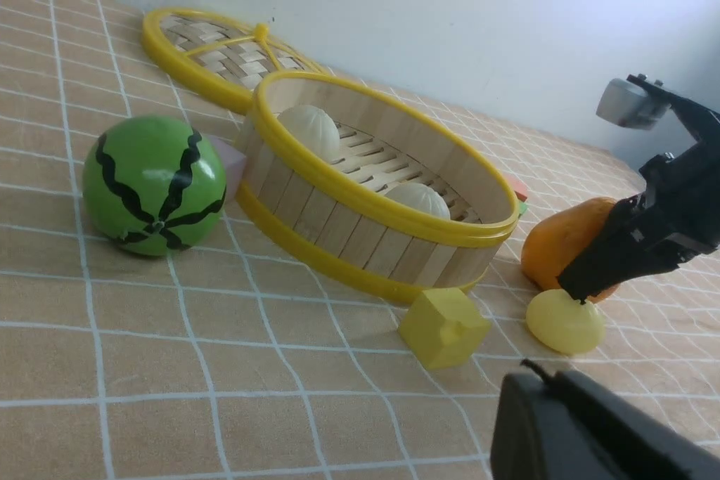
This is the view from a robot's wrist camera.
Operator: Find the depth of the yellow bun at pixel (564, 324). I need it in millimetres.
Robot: 445 mm
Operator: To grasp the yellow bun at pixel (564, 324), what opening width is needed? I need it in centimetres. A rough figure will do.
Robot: 4 cm
